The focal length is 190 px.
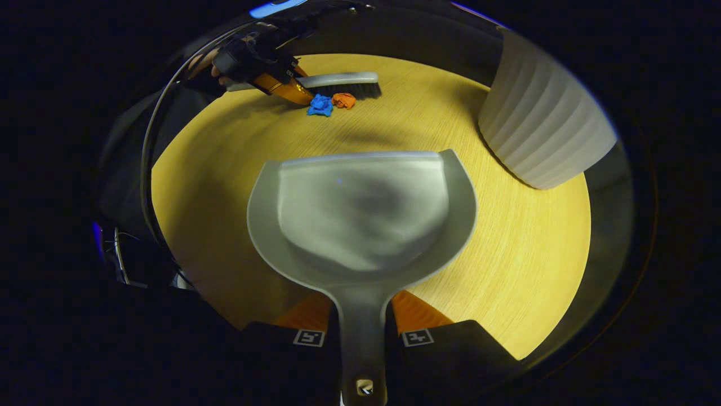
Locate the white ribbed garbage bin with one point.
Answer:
(543, 138)

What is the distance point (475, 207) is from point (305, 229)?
150 mm

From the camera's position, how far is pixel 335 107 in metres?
0.244

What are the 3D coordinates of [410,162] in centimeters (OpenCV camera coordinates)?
(5.0, -5.2, 17.5)

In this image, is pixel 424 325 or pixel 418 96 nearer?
pixel 424 325

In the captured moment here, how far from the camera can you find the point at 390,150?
0.677ft

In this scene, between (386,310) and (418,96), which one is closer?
(386,310)

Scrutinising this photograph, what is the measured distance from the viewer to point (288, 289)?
155 millimetres

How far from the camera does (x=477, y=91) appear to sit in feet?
0.849

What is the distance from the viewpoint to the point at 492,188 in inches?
7.04

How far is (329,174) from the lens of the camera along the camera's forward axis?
0.582 ft

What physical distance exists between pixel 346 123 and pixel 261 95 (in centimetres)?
27.9

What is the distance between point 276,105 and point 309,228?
0.291 m

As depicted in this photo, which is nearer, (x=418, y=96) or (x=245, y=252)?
(x=245, y=252)

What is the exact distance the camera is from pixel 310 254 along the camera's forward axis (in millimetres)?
153

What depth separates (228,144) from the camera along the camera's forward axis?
0.795ft

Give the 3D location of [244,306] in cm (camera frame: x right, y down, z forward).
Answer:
(-13.9, 13.3, 14.8)

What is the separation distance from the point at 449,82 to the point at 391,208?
37.1 cm

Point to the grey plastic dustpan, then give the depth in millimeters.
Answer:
(360, 217), 165 millimeters
